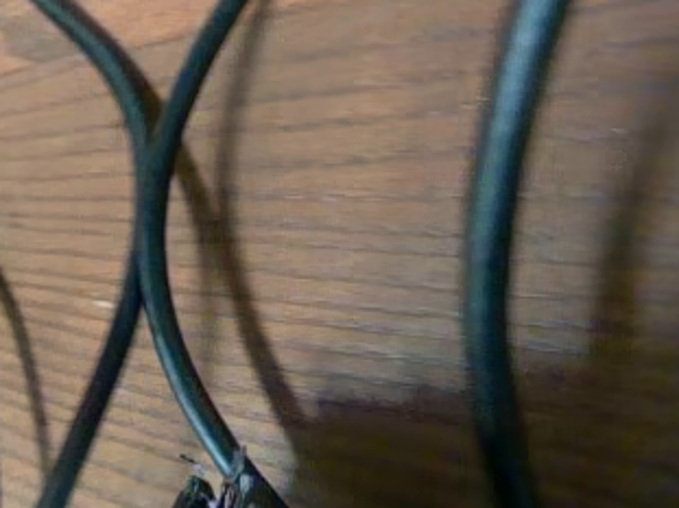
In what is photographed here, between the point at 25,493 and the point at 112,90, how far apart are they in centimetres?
8.5

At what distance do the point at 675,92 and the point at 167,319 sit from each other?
7.4cm

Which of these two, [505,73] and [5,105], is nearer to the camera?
[505,73]

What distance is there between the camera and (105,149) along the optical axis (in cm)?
13.7

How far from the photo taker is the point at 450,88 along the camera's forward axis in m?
0.10

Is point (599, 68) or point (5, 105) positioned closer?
point (599, 68)

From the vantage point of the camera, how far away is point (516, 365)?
0.09 m

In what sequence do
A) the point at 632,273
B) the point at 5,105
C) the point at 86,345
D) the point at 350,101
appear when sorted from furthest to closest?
the point at 5,105 → the point at 86,345 → the point at 350,101 → the point at 632,273

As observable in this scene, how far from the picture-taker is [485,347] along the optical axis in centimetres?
9.2

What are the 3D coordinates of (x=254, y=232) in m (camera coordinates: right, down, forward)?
(-0.014, -0.003, 0.114)

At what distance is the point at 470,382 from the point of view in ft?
0.30

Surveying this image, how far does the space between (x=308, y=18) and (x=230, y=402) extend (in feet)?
0.20

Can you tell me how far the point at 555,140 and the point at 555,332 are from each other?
23mm

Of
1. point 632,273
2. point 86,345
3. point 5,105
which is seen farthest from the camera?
point 5,105

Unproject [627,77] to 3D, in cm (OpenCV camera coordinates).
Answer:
(3.2, -2.0, 8.9)

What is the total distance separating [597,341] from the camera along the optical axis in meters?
0.09

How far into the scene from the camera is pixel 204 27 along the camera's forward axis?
12.2 centimetres

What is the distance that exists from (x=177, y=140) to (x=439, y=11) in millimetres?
47

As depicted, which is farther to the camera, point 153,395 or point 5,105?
point 5,105

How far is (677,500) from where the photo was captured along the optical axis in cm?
8.0

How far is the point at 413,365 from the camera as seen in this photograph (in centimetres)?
9.7

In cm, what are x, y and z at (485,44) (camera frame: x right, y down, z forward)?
(1.8, -2.7, 9.9)
